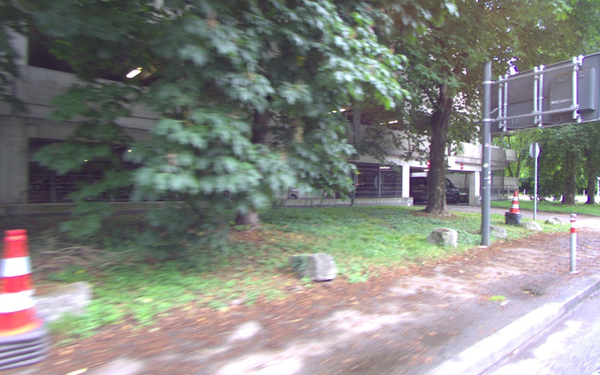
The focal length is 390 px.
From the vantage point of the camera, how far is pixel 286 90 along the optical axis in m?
4.56

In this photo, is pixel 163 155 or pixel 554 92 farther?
pixel 554 92

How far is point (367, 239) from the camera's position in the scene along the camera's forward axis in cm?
831

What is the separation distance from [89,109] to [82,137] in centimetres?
44

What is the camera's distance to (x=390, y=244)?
25.7ft

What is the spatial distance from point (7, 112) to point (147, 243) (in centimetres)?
541

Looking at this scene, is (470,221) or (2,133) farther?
(470,221)

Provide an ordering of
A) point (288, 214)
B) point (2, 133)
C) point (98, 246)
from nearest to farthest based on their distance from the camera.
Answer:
point (98, 246) → point (2, 133) → point (288, 214)

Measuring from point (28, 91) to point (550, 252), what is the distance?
1229 centimetres

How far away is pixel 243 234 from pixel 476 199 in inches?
828

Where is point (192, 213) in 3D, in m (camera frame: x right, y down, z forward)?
(-1.46, 0.33, 5.22)

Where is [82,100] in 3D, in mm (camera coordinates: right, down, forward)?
(-2871, -1103, 5055)

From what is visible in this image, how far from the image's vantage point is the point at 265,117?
26.4 ft

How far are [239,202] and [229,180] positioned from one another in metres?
0.34

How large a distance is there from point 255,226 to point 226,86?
160 inches

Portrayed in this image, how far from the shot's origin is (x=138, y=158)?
15.3ft

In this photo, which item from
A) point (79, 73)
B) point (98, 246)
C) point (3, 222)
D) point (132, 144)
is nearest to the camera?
point (132, 144)

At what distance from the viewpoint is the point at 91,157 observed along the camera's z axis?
533 cm

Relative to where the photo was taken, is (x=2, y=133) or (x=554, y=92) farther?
(x=2, y=133)

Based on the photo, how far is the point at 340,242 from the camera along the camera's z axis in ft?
24.6

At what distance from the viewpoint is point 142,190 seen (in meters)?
3.99

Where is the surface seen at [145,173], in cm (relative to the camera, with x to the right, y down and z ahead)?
(-157, -14, 391)

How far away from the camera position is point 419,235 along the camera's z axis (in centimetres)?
919
